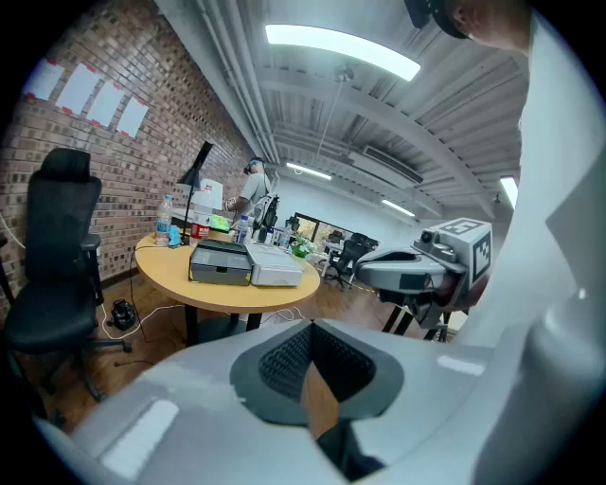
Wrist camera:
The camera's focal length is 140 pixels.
Assess if the point at <247, 161> is at a larger distance from the camera than the point at <340, 200>. (Y/N)
N

Find the distance between the point at <351, 203> and the camera. (in meters)
3.83

Taking 3 m as the threshold, is the point at <339, 215> beyond it from the camera? (Y/N)
Y

